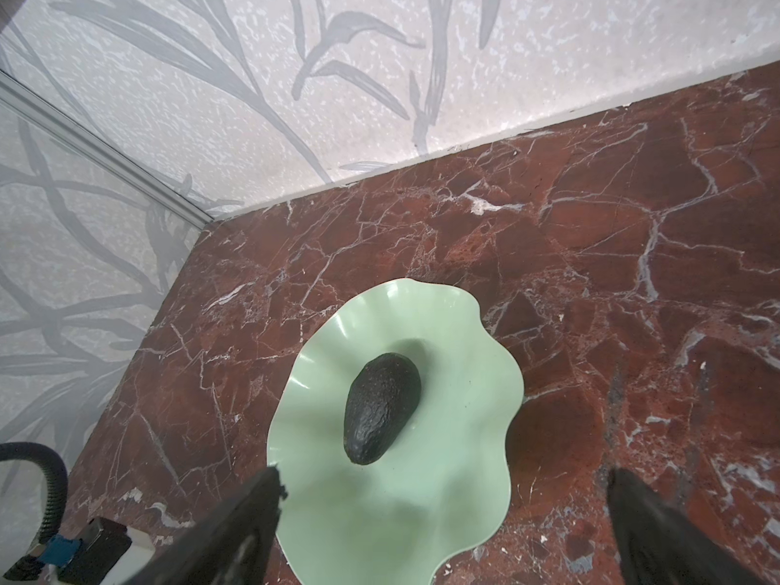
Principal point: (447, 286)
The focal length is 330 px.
1. What is the vector from the point where the gripper's fingertips close together to the untouched avocado? Camera axes: x forward, y right, z up. Unit: metres.
[0.179, -0.044, -0.028]
